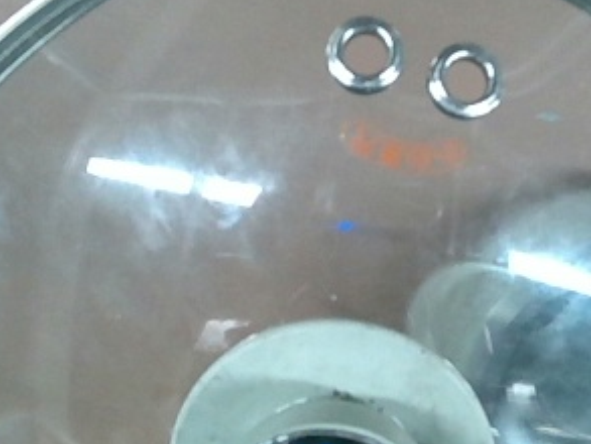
[request] Which object lies further away from the lens, the surface at [428, 386] or the surface at [212, 67]? Answer in JSON.
[reply] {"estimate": "surface at [212, 67]"}
[request] The surface at [168, 336] — depth in centimetres? Answer in JSON.
[reply] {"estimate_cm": 23.0}
[request] How far away does the surface at [71, 178] sit from the point where this was shot in centimetres? Answer in JSON.
[reply] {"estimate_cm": 21.5}
[request] Depth of the surface at [49, 239] from the viewer in centimetres? Answer in JSON.
[reply] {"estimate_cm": 21.7}
